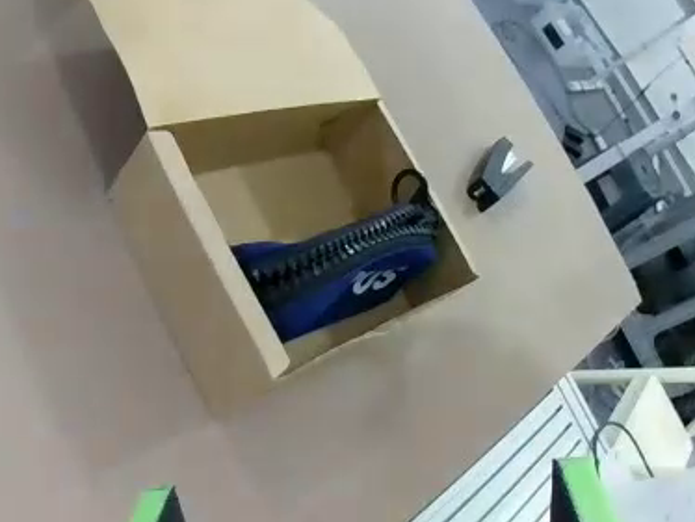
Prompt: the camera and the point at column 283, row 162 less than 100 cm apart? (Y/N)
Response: Y

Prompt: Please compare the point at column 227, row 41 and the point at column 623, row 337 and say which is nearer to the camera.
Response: point at column 227, row 41

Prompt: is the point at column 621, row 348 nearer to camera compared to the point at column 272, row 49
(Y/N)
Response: N

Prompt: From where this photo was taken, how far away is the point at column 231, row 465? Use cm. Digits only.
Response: 46.7

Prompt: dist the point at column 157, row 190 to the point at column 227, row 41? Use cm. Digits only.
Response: 16.4

